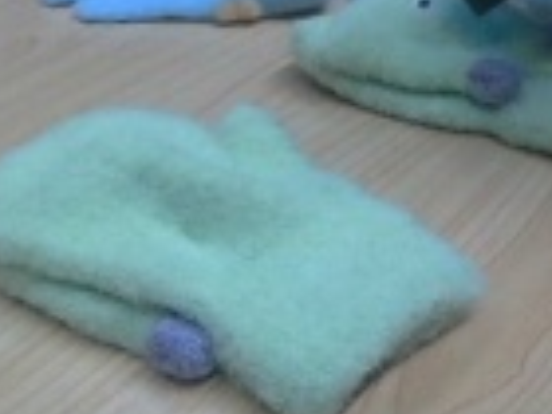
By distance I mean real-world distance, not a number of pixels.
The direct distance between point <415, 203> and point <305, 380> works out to 9.3 cm.
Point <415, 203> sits 24.3 cm from the camera.
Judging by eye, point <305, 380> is 16.4 cm from the camera.
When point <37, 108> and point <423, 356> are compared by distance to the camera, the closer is point <423, 356>.
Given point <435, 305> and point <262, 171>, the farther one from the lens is point <262, 171>.
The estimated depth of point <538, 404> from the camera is 17.6 cm.
